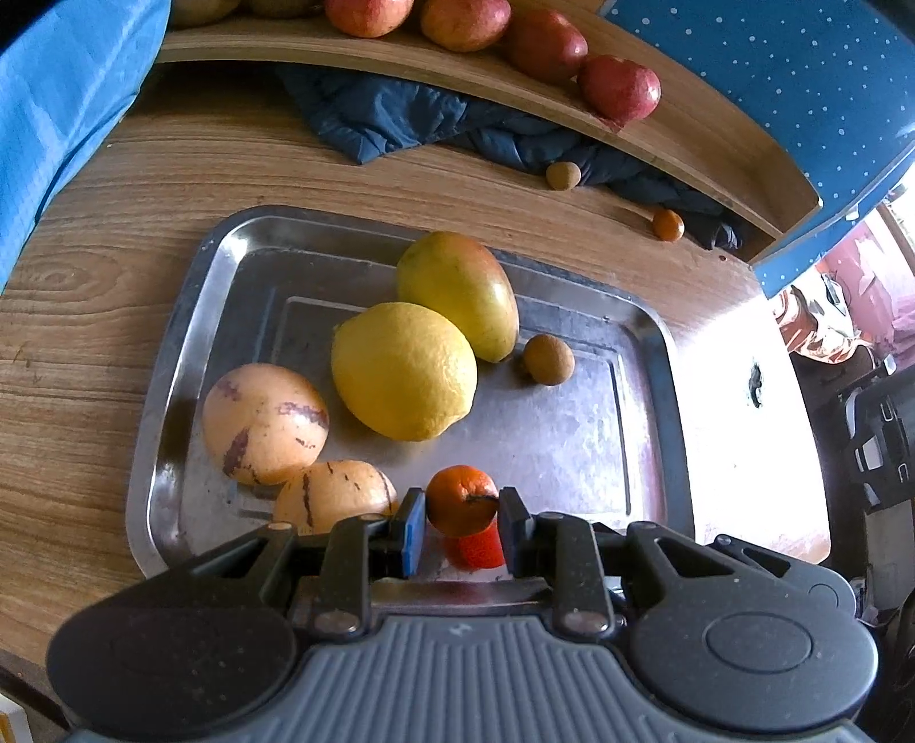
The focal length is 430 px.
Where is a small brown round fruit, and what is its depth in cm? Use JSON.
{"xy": [548, 359], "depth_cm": 22.3}
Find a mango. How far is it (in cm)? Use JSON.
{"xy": [458, 293], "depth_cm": 18.6}
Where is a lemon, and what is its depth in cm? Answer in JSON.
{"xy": [403, 370], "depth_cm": 15.9}
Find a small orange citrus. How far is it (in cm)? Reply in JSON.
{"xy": [460, 499], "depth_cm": 13.6}
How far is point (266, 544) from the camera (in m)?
0.081
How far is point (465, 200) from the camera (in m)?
0.279
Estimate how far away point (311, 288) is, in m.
0.211
